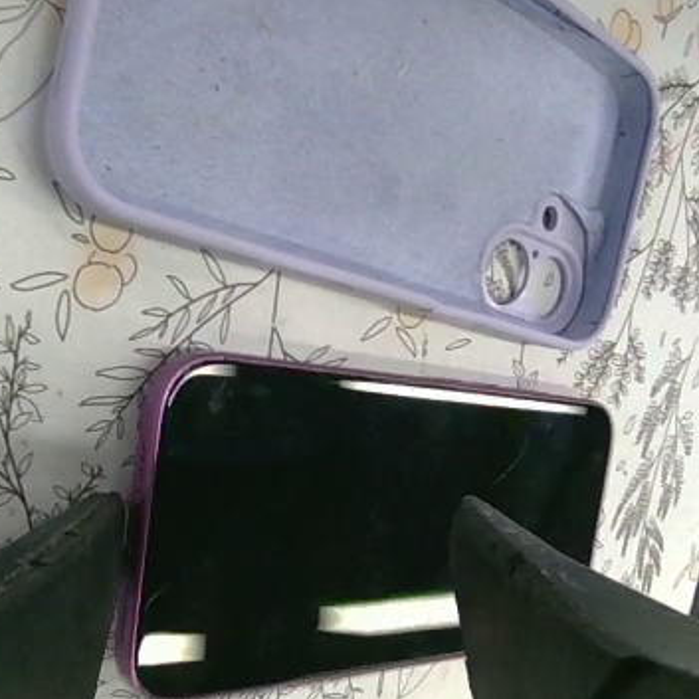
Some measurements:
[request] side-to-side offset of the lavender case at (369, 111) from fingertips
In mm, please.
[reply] 18 millimetres to the right.
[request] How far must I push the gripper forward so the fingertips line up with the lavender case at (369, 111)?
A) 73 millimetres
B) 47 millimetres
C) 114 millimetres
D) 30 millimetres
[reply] A
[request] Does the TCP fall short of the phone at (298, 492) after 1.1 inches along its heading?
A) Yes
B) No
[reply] B
